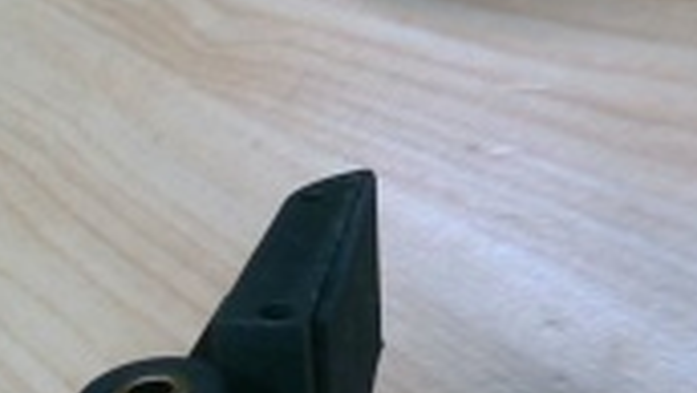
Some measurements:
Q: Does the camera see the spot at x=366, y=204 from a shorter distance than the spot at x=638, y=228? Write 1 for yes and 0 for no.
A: 1
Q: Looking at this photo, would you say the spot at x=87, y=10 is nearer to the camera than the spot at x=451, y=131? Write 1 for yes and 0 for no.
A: 0
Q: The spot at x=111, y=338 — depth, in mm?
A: 151 millimeters
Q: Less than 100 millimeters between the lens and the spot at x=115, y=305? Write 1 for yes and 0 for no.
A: 0
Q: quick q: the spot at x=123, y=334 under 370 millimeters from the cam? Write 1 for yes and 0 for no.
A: 1
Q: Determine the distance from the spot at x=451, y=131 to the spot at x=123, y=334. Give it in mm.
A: 65 millimeters
